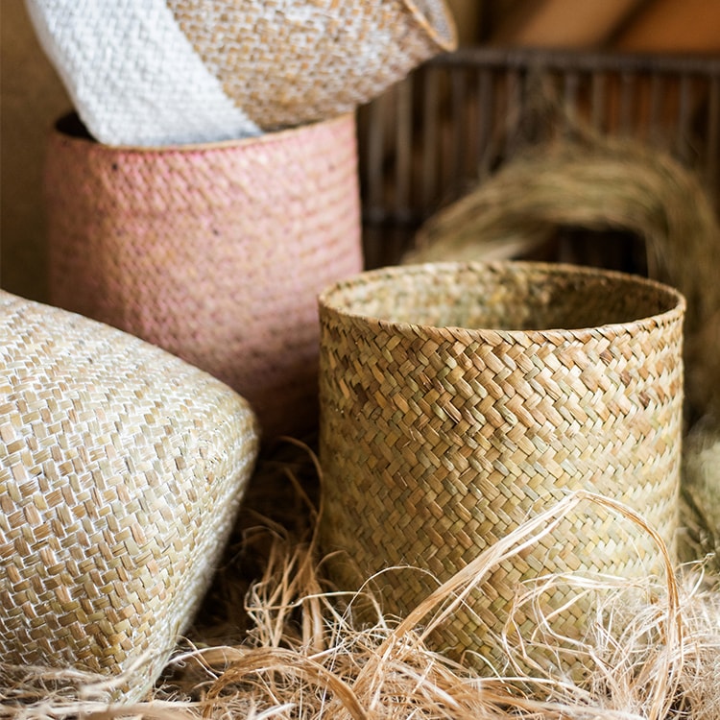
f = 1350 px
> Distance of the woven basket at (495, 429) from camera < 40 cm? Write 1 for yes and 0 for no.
0
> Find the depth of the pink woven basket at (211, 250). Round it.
102 cm
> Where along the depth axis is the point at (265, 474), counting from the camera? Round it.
108 cm
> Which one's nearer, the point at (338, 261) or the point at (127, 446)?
The point at (127, 446)
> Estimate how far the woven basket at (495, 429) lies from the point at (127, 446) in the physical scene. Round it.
23 cm
